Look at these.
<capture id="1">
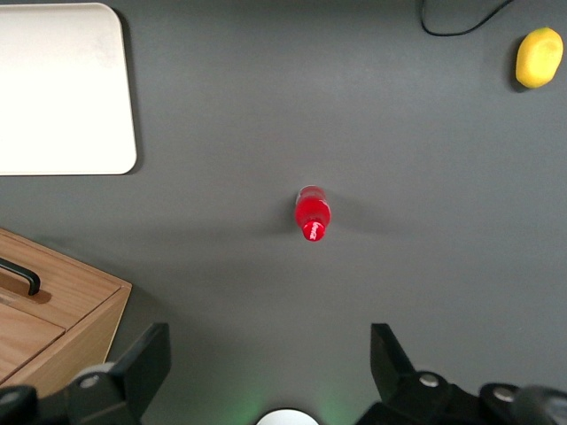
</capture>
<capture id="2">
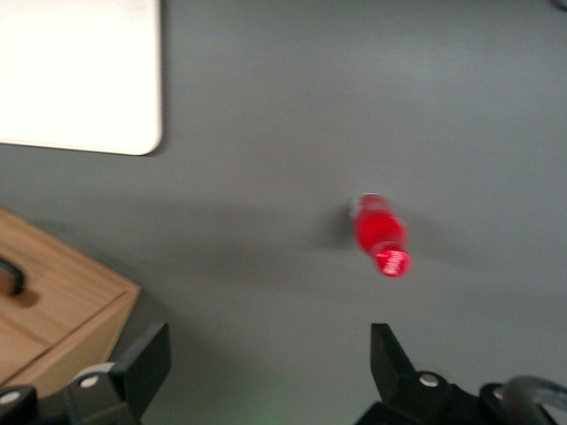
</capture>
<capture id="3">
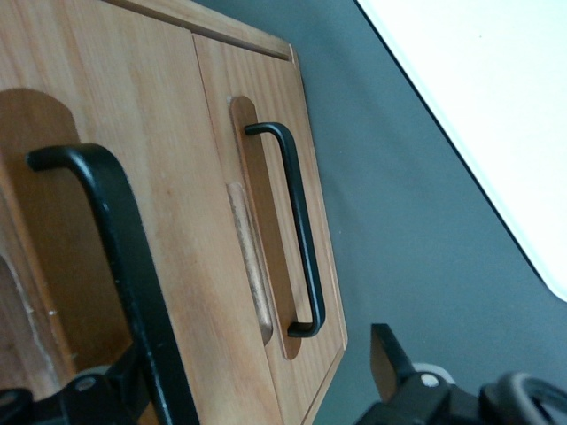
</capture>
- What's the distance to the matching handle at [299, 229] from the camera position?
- 24.7 centimeters
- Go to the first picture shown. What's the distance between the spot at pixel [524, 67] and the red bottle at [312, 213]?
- 39.7 centimeters
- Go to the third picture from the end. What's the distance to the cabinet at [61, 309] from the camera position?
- 52.2 centimeters
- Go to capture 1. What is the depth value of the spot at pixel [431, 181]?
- 59.3 centimeters
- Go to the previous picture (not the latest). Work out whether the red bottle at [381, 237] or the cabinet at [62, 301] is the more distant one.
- the cabinet
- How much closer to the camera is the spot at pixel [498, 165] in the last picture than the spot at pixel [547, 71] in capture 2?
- 12.1 centimeters
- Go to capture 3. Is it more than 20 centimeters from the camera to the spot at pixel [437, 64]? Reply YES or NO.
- YES
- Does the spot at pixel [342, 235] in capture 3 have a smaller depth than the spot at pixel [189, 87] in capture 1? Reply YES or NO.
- YES
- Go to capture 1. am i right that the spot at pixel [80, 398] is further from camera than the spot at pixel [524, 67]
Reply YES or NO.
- NO
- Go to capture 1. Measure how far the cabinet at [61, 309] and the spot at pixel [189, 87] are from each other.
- 40.6 centimeters
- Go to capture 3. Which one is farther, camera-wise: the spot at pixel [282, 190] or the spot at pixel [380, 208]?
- the spot at pixel [380, 208]
